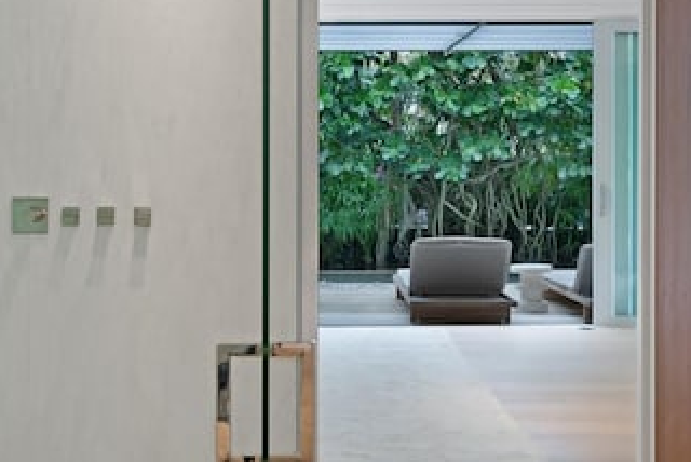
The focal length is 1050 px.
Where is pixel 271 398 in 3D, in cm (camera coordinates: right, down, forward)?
(-8, 18, 115)

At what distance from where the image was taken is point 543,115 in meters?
11.7

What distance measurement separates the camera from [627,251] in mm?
7528

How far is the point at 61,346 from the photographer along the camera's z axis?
65.8 inches

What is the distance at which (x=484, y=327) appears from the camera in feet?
25.4

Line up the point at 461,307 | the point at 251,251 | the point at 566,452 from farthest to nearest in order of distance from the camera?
the point at 461,307
the point at 566,452
the point at 251,251

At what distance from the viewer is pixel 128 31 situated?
5.32 ft

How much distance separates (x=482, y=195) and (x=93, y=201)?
10.4 metres

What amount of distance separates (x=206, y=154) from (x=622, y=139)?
6.22 meters

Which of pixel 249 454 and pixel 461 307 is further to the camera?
pixel 461 307

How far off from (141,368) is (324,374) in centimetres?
421

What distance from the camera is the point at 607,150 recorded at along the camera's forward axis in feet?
24.8

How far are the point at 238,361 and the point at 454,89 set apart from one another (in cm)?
1060

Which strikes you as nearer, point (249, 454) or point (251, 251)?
point (249, 454)

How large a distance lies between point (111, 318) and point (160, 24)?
0.47 m

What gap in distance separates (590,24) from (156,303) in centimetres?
710

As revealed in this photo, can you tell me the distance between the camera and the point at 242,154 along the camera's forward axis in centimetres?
167

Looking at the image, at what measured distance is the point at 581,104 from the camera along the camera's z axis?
38.2ft

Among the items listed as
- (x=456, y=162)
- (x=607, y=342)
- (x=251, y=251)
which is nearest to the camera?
(x=251, y=251)

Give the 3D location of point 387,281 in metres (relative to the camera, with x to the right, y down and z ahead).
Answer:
(0.44, 0.54, 11.32)

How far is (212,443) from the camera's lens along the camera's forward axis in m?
1.62

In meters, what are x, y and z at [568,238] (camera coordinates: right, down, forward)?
(2.46, 0.08, 11.81)
